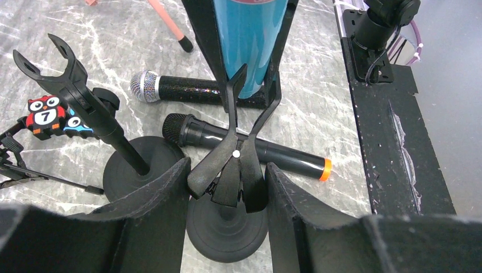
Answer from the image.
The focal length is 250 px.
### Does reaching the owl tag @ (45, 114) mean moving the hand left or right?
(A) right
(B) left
B

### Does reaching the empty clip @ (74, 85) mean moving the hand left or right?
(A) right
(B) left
B

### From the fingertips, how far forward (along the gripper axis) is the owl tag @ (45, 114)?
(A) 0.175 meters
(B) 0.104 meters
A

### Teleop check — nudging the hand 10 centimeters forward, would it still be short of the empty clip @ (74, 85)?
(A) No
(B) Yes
A

